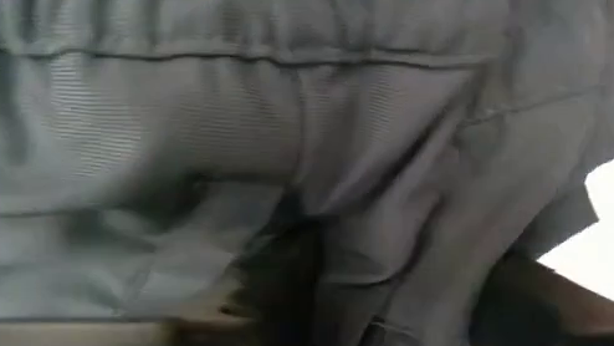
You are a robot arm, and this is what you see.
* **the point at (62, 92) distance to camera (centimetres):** 10.0
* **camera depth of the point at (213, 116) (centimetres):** 9.3
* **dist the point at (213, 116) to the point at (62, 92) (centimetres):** 3.8
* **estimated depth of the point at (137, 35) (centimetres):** 9.6
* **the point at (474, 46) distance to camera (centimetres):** 8.6
